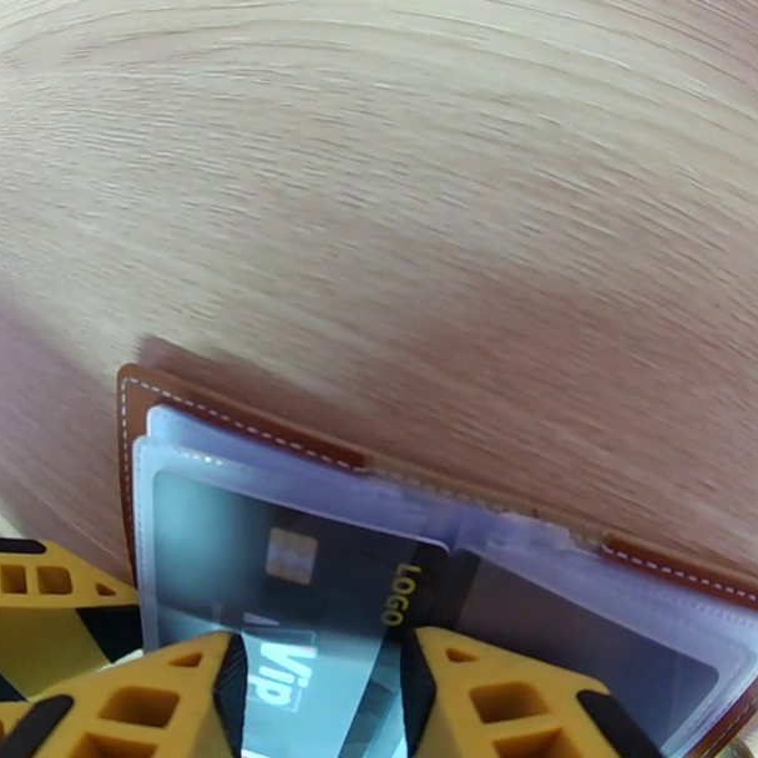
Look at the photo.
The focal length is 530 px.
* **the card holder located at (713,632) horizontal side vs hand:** Right
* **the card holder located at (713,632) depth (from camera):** 6.6 cm
